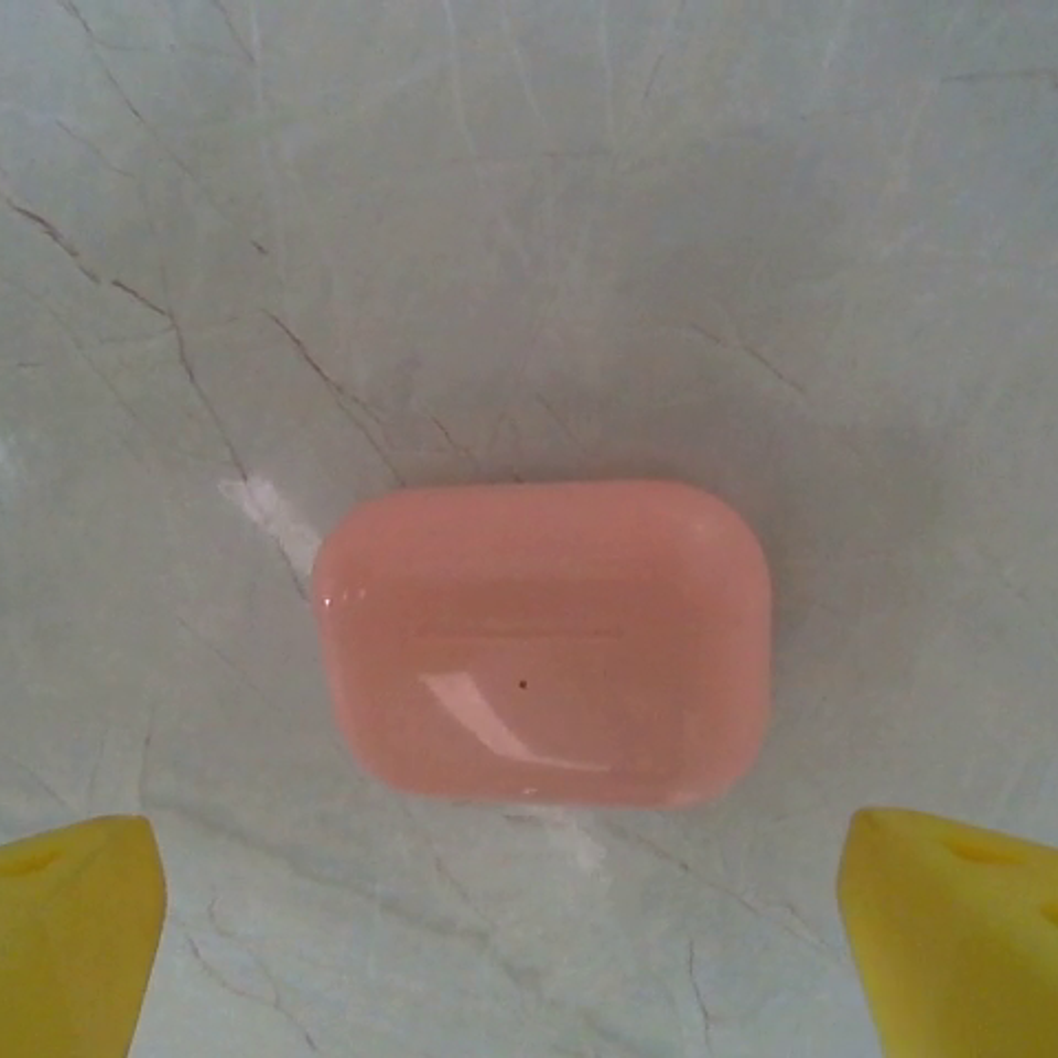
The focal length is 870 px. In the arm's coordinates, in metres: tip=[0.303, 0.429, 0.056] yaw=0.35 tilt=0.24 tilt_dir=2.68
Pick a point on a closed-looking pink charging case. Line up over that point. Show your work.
Closed-looking pink charging case: at (534, 640)
Where the gripper would land: (523, 755)
Offset right in the image ≈ 0.001 m
Offset up in the image ≈ 0.018 m
Image right, in the arm's axes = (cos(yaw), sin(yaw)) = (cos(0.35), sin(0.35)) = (0.939, 0.343)
Image up, in the arm's axes = (-sin(yaw), cos(yaw)) = (-0.343, 0.939)
Move = offset right × image right + offset up × image up = 0.001 × (0.939, 0.343) + 0.018 × (-0.343, 0.939) = (-0.005, 0.017) m
New position = tip + move = (0.303, 0.429) + (-0.005, 0.017) = (0.298, 0.446) m
Length of the move = √((-0.005)² + 0.017²) = 0.018 m
Lined up before the move (within 0.02 m)? 0.018 < 0.02, so yes
